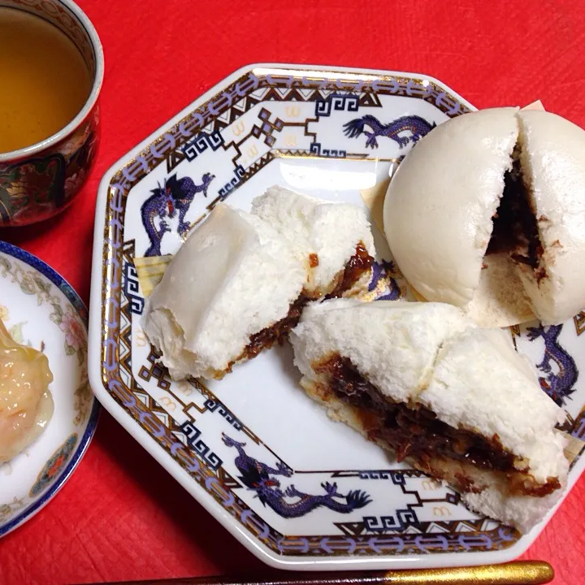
Operator: Whats the length of the char siu filling at (422,430)
(Unit: inches)
Robot: 3.7 inches
Operator: What's the camera's distance to the porcelain dish at (263,393)? (Unit: inches)
Robot: 12.2 inches
Operator: I need the width of the steamed bun wedge at (439,399). (Unit: inches)
Robot: 2.1 inches
Operator: Depth to the steamed bun wedge at (439,399), please. (Unit: inches)
Robot: 11.2 inches
Operator: The steamed bun wedge at (439,399) — real length? (Unit: inches)
Robot: 4.2 inches
Operator: distance from camera to the char siu filling at (422,430)? (Unit: inches)
Robot: 11.6 inches
